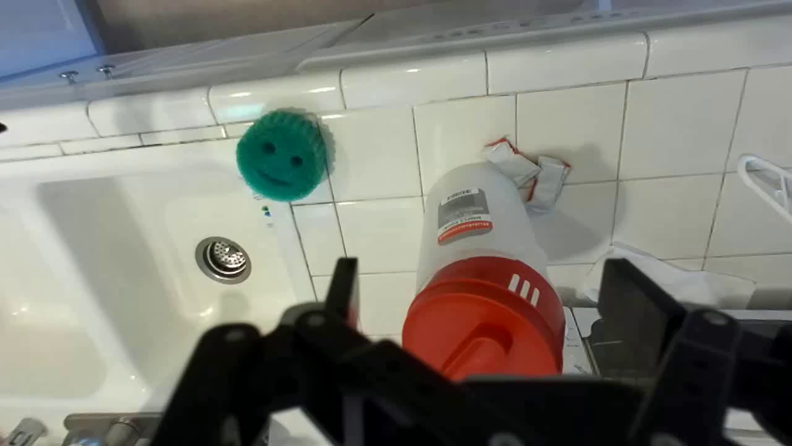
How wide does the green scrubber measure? Approx. 10.7 cm
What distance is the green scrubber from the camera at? Approx. 49.9 cm
